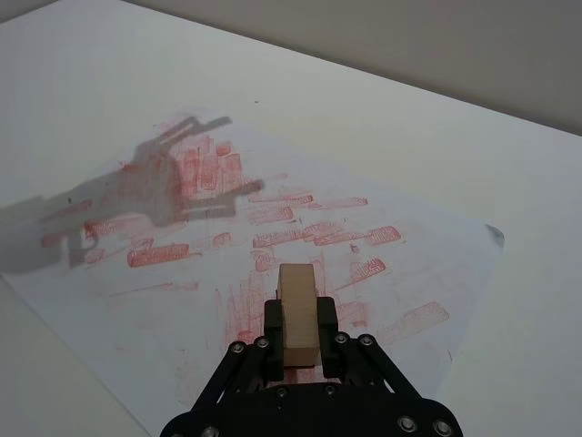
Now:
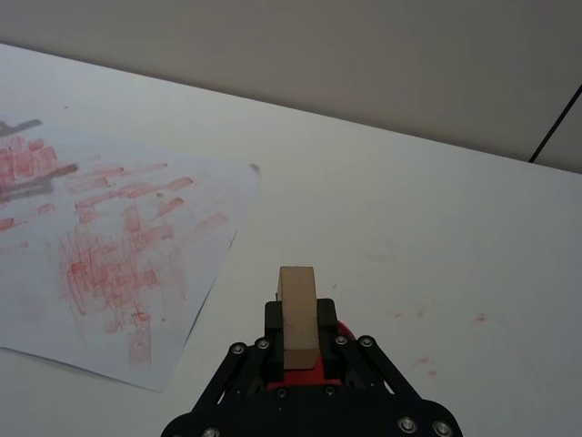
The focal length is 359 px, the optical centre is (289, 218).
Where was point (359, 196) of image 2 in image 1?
out of view
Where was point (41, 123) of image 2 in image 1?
[231, 122]
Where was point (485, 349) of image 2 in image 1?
out of view
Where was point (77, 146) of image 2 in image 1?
[265, 156]
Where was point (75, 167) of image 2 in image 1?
[259, 186]
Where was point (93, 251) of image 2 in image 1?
hidden
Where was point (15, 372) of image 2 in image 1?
out of view
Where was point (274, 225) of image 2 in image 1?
[523, 345]
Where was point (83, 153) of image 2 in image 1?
[269, 167]
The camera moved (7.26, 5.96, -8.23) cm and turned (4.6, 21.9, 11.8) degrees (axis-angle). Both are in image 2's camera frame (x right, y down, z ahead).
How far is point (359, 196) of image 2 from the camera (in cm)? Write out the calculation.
Match in image 1: out of view, so can't triangulate
Estimated depth ≈ 33.3 cm
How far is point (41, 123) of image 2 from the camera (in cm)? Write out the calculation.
Match in image 1: (231, 122)
Lens distortion: small
Without the rotation = (231, 122) rotated by (-4.6, -21.9, -11.8) degrees = (57, 171)
Shift in y = 171 - 123 = 48 px
Pixels from centre = 171 - 218 = -47 px
Depth = (focal length × move down - pixels from centre × move ahead) / shift = (359 × 5.96 - (-47) × (-8.23)) / 48 = (2139.64 - 386.81) / 48 = 1752.83 / 48 = 36.5 cm
